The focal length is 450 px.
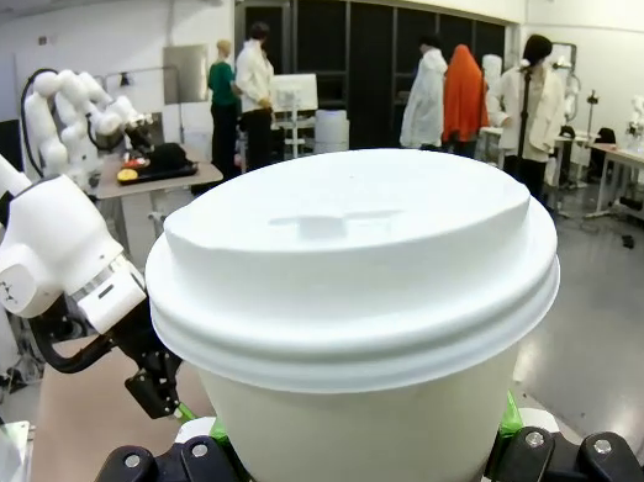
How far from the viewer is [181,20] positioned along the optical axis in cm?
531.3

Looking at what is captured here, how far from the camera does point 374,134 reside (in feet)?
21.672

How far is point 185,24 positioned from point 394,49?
3021 millimetres

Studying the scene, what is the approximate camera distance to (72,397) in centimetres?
66.7

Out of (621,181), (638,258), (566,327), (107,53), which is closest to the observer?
(566,327)

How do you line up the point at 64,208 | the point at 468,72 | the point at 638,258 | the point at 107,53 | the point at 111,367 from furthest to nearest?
the point at 107,53
the point at 468,72
the point at 638,258
the point at 111,367
the point at 64,208

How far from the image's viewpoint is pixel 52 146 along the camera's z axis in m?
1.686

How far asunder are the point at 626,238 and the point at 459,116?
204.8 cm

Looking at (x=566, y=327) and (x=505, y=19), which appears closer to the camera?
(x=566, y=327)

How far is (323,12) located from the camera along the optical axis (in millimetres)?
5904

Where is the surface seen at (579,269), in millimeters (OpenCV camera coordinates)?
(2003, 206, 3117)

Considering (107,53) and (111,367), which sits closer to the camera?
(111,367)

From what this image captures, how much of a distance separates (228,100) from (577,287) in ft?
12.021

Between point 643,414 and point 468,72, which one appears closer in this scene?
point 643,414

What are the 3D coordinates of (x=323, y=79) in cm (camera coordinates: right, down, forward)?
(0.7, -233.9, 624.9)

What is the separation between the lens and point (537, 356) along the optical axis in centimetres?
217.4

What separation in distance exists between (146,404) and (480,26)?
771.8cm

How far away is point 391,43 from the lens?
6.205 metres

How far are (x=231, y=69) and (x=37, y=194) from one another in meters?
4.357

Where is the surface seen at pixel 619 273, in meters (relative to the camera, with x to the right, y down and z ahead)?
(2.370, 0.234, 3.038)

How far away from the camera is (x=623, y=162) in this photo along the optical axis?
144.71 inches

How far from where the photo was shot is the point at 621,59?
4906mm

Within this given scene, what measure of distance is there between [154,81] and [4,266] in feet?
19.033
